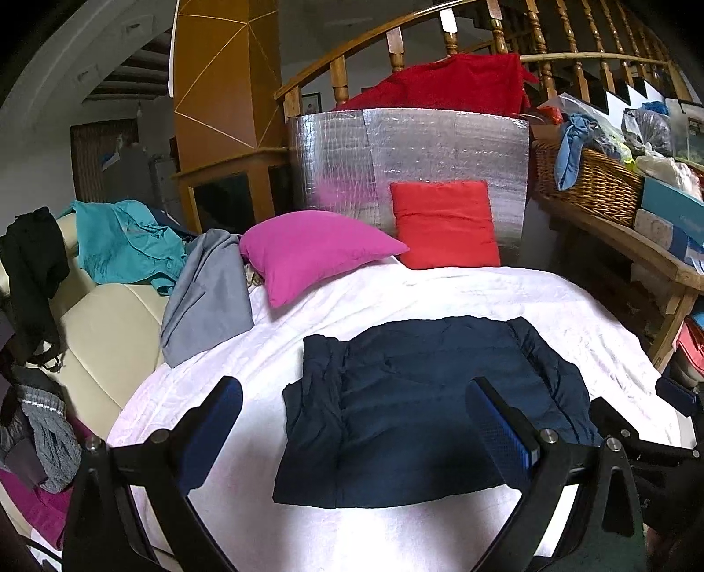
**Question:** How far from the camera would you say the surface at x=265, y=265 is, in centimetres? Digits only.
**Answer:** 64.2

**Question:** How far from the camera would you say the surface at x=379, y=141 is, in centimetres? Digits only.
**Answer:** 95.4

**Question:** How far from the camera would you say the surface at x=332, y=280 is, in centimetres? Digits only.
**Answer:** 74.1

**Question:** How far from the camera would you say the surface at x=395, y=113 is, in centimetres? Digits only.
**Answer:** 87.6

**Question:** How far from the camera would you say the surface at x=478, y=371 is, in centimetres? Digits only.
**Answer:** 37.5

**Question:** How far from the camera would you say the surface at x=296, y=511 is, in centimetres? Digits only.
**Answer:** 27.2

